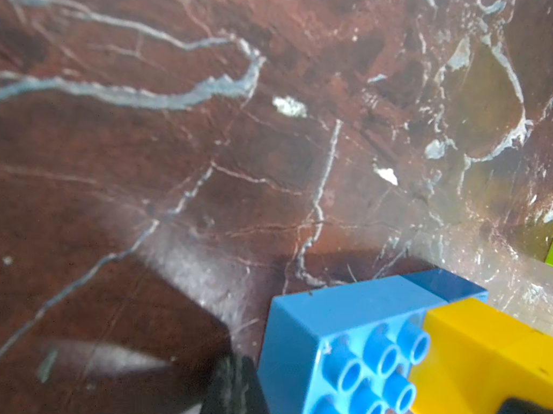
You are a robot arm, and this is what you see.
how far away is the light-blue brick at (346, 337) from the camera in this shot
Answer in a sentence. Relative to the camera, the light-blue brick at (346, 337) sits at a depth of 9.9 cm.
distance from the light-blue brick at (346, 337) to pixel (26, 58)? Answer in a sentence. A straight line from the light-blue brick at (346, 337) to pixel (26, 58) would be 9.1 cm long.
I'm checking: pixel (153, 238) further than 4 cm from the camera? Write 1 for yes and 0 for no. 1
